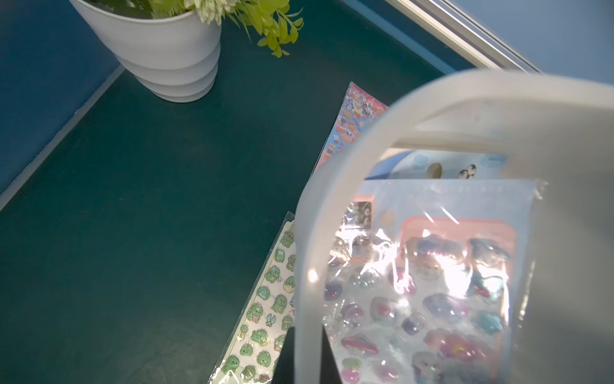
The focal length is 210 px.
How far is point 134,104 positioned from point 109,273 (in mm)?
182

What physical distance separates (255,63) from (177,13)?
0.478 ft

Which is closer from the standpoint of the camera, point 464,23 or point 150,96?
point 150,96

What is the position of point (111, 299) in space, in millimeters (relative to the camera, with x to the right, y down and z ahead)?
(-195, 90, 218)

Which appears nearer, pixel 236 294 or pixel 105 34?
pixel 105 34

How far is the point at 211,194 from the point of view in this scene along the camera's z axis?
10.17 inches

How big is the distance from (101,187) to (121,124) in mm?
72

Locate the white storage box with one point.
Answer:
(308,266)

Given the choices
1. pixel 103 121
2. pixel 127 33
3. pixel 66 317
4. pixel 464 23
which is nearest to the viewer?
pixel 127 33

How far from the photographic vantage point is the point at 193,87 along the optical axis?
0.817 feet

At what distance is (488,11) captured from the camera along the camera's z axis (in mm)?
312

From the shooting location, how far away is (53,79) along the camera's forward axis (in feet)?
0.750

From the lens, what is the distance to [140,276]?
22.7 cm

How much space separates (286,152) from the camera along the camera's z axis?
0.291 m

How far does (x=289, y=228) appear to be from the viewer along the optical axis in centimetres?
26.9

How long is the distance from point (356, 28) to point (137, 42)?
0.332 m

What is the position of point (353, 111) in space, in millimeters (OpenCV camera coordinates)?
(77, -133, 329)

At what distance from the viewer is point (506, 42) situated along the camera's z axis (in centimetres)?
32.0
